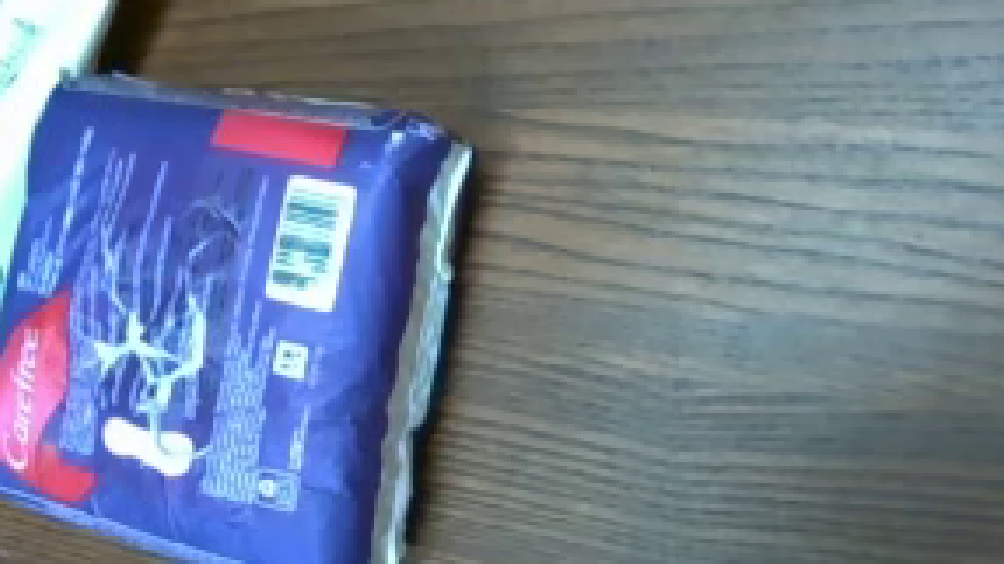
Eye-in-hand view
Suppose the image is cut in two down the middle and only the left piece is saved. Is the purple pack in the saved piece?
Yes.

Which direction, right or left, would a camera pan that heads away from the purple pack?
Right.

